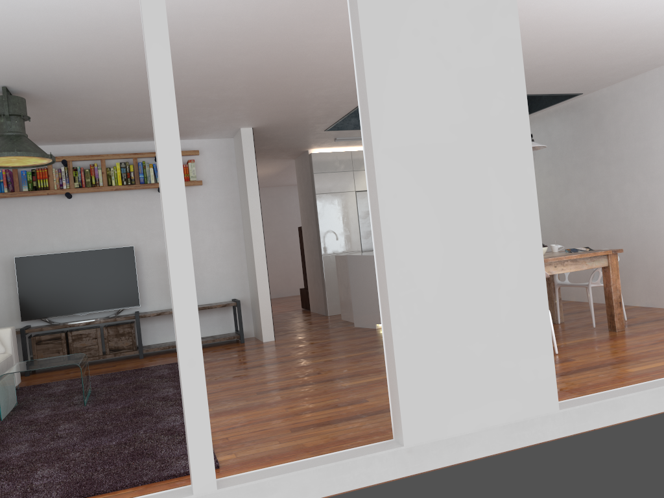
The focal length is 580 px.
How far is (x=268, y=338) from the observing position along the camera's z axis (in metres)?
6.72

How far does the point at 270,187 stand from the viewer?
13033mm

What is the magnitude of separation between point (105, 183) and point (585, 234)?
577 centimetres

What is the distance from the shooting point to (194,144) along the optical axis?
7048 mm

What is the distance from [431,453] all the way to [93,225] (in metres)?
5.35

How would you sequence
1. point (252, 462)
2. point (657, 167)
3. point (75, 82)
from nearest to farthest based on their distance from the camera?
point (252, 462) < point (75, 82) < point (657, 167)

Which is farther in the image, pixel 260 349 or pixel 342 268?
pixel 342 268

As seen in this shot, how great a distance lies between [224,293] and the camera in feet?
23.3

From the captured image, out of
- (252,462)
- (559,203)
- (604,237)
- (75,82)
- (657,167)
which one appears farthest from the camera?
(559,203)

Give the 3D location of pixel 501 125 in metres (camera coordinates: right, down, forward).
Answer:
(0.76, -0.56, 2.59)

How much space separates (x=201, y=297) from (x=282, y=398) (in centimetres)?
326

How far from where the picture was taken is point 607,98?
656 cm

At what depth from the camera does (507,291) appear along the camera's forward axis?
257 cm

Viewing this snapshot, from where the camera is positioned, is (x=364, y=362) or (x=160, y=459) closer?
(x=160, y=459)

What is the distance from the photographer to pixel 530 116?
25.7 feet

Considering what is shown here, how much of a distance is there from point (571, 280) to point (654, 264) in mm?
1300

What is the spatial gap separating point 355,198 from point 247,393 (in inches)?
194

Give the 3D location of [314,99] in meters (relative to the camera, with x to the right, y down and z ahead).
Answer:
(-0.18, -1.49, 5.75)

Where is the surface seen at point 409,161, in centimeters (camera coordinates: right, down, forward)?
(33, -37, 244)

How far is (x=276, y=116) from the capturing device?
6.29 meters

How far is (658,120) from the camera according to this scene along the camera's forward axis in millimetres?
5963

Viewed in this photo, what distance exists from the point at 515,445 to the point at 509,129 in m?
1.46

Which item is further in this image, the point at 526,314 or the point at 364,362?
the point at 364,362
